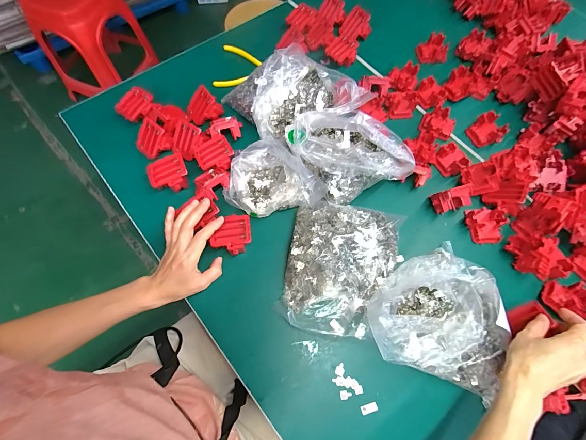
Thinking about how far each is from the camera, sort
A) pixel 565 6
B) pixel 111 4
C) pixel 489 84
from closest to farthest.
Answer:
pixel 489 84 < pixel 565 6 < pixel 111 4

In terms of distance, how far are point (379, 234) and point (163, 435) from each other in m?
0.380

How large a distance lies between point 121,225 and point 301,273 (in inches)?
41.32

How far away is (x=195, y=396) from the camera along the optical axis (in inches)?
17.36

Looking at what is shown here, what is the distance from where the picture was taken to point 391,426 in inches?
16.49

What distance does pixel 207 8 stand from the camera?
1.874m

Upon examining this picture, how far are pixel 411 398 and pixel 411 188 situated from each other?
1.155 ft

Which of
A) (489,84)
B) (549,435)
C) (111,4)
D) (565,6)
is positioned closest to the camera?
(549,435)

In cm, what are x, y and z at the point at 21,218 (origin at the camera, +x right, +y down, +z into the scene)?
(-118.3, -0.6, 129.1)

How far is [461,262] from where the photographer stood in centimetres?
43.6

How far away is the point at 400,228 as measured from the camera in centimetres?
53.5

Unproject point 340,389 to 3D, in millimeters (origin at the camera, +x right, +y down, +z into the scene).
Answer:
(69, 248, 433)

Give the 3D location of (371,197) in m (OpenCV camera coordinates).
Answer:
(0.149, -0.044, 0.563)

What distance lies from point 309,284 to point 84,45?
1451 mm

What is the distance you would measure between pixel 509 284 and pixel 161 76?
0.801m

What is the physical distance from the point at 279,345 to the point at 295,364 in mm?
36

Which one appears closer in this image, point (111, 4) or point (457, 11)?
point (457, 11)

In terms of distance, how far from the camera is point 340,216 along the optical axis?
485 mm

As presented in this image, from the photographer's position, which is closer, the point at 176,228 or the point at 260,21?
the point at 176,228

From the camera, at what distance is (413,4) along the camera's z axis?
2.689ft

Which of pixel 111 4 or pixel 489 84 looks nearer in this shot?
pixel 489 84

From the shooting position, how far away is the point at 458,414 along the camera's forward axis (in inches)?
16.87

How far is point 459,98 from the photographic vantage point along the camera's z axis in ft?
2.097
